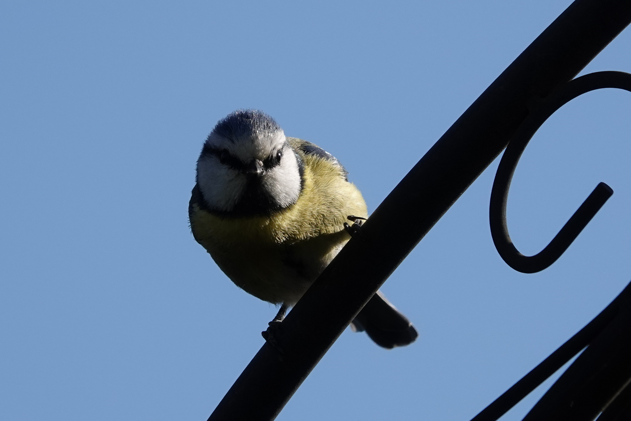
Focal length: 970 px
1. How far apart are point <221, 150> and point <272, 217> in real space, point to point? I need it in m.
A straight line from point <221, 150> to point <272, 217> would be 0.023m long.
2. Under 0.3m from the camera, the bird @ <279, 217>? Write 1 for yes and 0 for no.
1
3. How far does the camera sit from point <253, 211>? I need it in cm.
In this image, the depth of point <253, 211> is roughly 21.3cm.
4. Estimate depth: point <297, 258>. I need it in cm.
In camera coordinates, point <297, 258> has a depth of 21.4cm.
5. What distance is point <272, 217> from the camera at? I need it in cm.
From the viewpoint of this photo, point <272, 217> is 21.1cm away.
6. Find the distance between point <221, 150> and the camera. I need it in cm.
The depth of point <221, 150> is 22.3cm.
